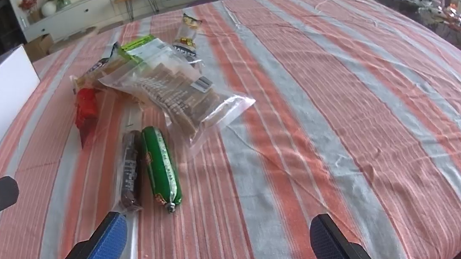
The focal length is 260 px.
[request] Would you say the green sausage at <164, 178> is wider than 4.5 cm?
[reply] Nope.
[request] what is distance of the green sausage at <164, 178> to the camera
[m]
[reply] Roughly 0.205 m.
